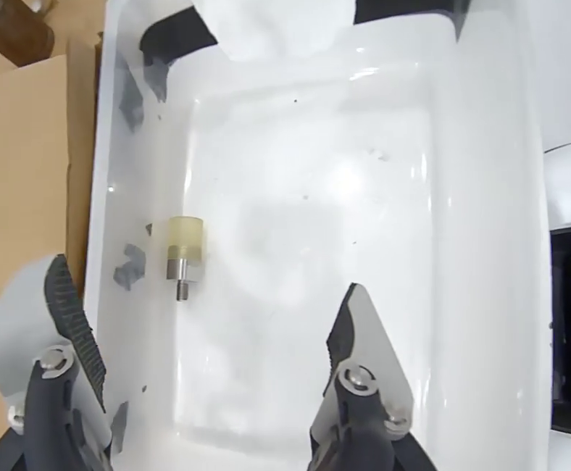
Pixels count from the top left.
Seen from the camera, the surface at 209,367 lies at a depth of 24 cm.
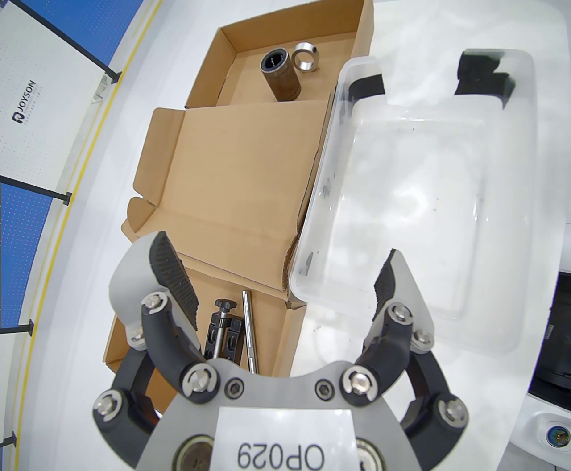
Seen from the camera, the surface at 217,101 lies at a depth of 47 cm.
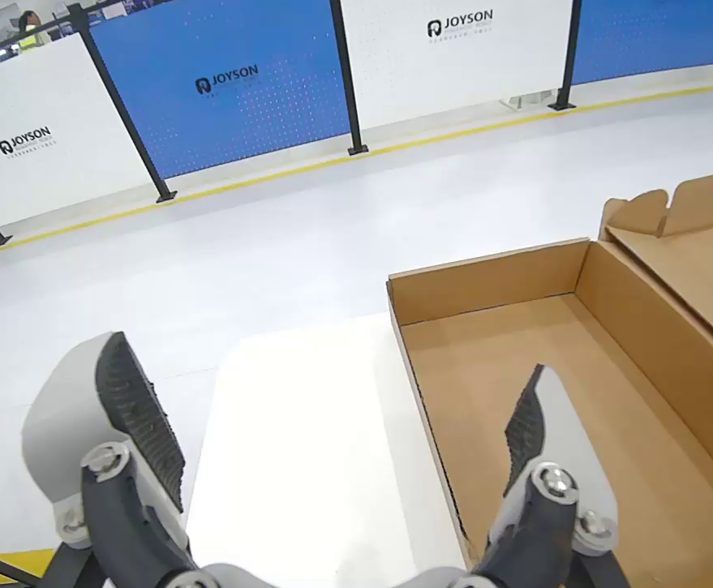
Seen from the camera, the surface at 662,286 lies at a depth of 34 cm.
